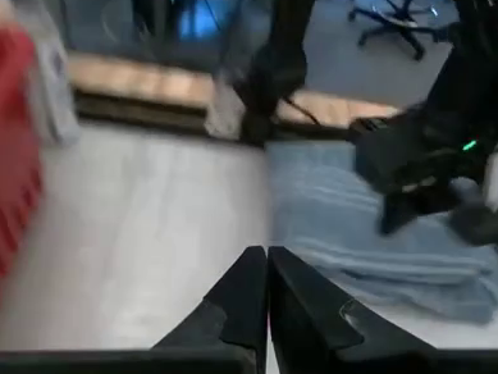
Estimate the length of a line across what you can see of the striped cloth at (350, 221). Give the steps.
True size ≈ 35.6 cm
Endpoints: (269, 162), (486, 321)
Apparent size = √((486 - 269)² + (321 - 162)²) = 269 px
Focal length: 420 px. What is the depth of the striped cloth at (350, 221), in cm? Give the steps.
Distance from the camera = focal length · true size / apparent size = 420 · 35.6 / 269 = 55.6 cm
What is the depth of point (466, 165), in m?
0.366
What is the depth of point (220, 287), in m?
0.080
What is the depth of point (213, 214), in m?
0.579
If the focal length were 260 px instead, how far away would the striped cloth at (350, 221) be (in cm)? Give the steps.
Distance from the camera = focal length · true size / apparent size = 260 · 35.6 / 269 = 34.4 cm
